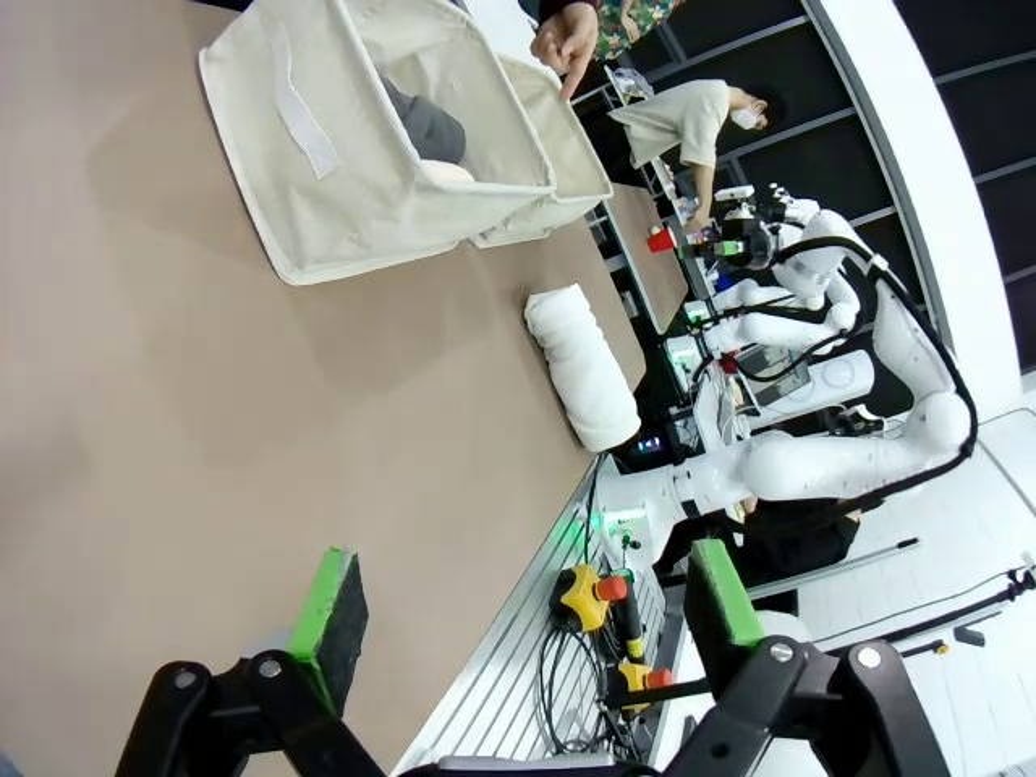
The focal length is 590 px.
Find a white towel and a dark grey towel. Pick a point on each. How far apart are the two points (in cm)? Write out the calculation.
White towel: at (583, 366), depth ≈ 71.1 cm
Dark grey towel: at (424, 122), depth ≈ 50.3 cm
Difference in the image plane ≈ 27.5 cm
Depth difference = 71.1 - 50.3 = 20.8 cm
Distance = √(difference in the image plane² + depth difference²) = √(27.5² + 20.8²) = 34.5 cm
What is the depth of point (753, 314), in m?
1.936
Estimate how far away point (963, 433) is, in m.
0.779
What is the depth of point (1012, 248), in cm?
308.8
